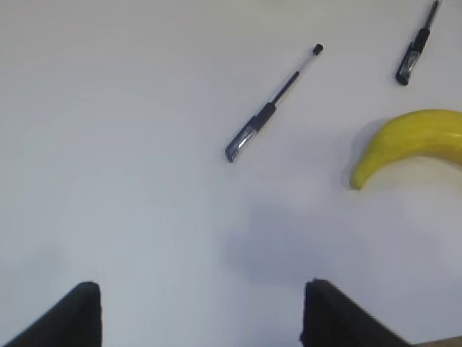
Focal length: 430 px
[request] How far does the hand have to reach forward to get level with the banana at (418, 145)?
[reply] Estimated 10.0 in.
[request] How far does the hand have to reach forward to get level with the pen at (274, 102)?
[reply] Estimated 11.9 in.
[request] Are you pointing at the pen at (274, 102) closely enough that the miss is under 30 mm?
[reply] No.
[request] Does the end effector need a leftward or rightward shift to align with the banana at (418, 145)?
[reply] Right, that's it.
